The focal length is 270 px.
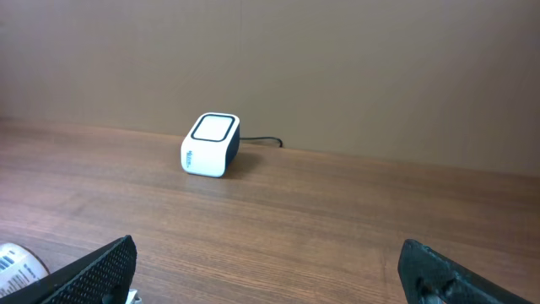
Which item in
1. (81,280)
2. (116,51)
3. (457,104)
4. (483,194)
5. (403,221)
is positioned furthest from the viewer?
(116,51)

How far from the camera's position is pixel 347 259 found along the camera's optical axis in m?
0.335

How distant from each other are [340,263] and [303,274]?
50 millimetres

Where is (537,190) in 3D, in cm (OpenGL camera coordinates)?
(49.3, -7.2, -49.5)

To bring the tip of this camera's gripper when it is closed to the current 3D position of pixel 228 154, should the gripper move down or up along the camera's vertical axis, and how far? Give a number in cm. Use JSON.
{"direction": "up", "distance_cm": 2.7}

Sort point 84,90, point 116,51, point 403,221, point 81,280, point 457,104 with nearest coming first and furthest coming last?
1. point 81,280
2. point 403,221
3. point 457,104
4. point 116,51
5. point 84,90

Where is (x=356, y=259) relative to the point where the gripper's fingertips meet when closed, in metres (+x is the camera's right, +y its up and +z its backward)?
(0.110, -0.099, -0.241)

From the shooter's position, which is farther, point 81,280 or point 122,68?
point 122,68

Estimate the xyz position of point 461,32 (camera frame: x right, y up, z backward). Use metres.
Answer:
(0.340, 0.208, -0.476)

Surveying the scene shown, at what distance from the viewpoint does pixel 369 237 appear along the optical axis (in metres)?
0.373

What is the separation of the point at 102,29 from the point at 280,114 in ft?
1.501

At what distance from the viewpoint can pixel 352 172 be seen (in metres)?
0.538

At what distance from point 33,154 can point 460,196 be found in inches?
33.29

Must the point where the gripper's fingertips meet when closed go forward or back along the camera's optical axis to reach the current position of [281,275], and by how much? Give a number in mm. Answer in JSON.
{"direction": "forward", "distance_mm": 217}

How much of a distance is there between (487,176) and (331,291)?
0.456 meters

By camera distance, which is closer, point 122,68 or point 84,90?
point 122,68

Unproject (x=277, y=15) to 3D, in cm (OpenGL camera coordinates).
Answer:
(1.9, 26.5, -53.3)

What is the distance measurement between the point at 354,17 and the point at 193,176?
1.380 ft

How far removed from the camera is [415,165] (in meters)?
0.571

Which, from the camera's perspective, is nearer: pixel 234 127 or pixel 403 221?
pixel 403 221

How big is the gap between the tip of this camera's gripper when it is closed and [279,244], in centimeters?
27.7

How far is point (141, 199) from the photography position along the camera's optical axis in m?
0.443

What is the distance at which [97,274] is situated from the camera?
7.4cm

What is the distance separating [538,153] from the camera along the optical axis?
52.6 centimetres

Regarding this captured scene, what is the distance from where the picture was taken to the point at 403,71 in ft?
1.713

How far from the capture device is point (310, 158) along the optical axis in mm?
593

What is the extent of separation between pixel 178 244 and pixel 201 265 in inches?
1.98
